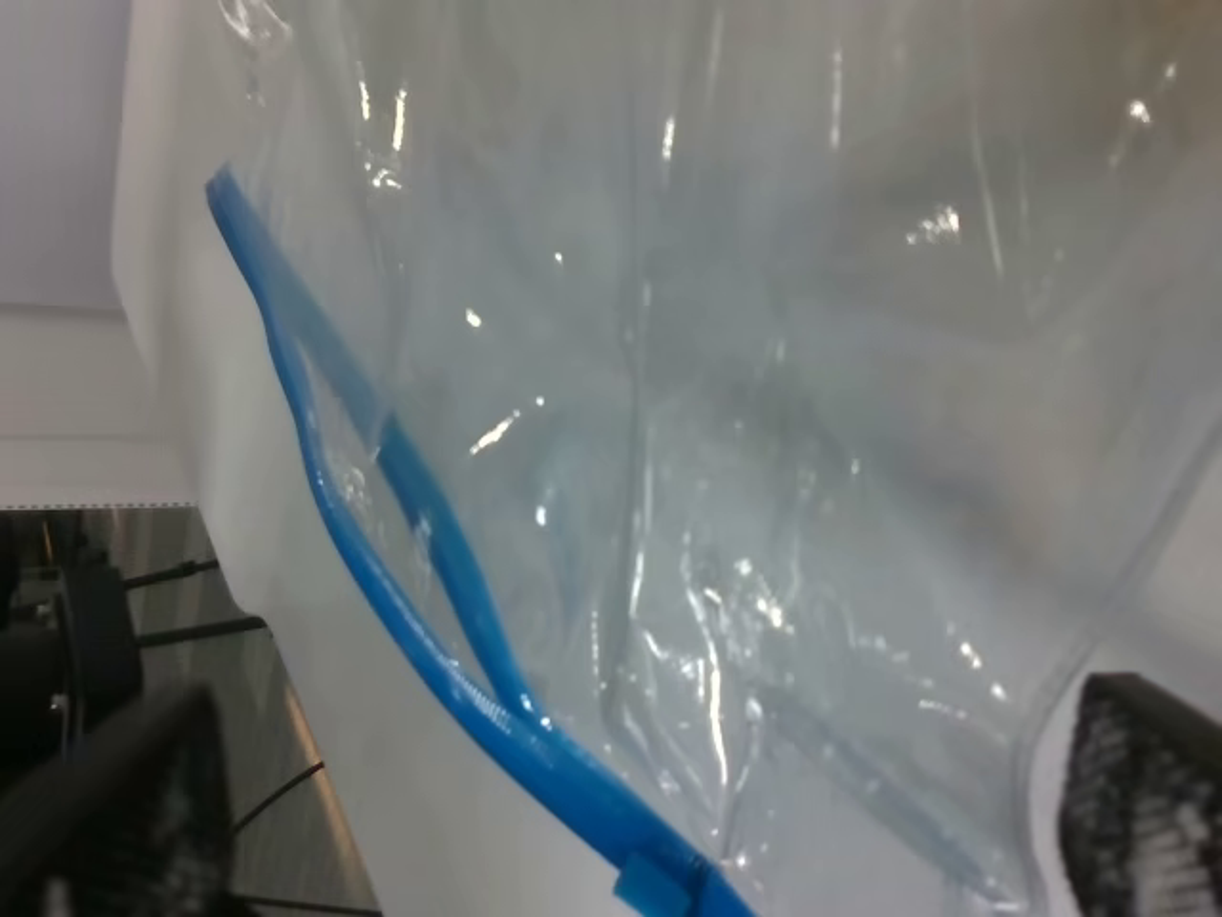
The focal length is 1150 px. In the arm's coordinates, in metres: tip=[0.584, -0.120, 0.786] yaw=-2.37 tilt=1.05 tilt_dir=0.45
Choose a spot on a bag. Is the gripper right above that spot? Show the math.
Bag: at (802, 383)
Going straight down, the gripper lands at: (1120, 654)
Gap right in the picture ≈ -0.069 m
Gap up in the picture ≈ 0.035 m
Picture right, in the arm's axes = (cos(yaw), sin(yaw)) = (cos(-2.37), sin(-2.37)) = (-0.717, -0.697)
Picture up, in the arm's axes = (-sin(yaw), cos(yaw)) = (0.697, -0.717)
Move = gap right × picture right + gap up × picture up = -0.069 × (-0.717, -0.697) + 0.035 × (0.697, -0.717) = (0.074, 0.023) m
Goal = tip + move = (0.584, -0.120) + (0.074, 0.023) = (0.658, -0.097) m
Length of the move = √(0.074² + 0.023²) = 0.077 m
Lined up (within 0.02 m)? 0.077 ≥ 0.02, so no
